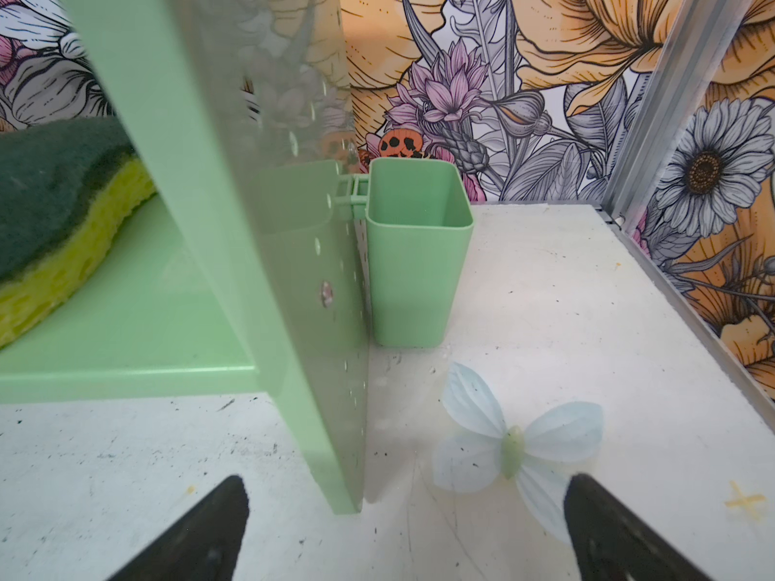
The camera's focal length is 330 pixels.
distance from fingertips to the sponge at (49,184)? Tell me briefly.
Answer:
Measured from the fingertips, the sponge at (49,184) is 14.3 cm away.
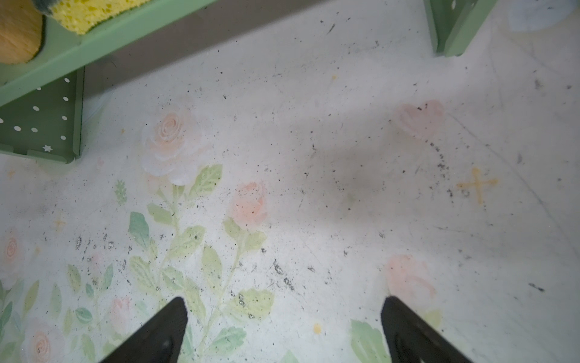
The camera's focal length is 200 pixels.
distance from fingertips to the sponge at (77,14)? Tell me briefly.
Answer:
Measured from the fingertips, the sponge at (77,14) is 18.1 cm away.
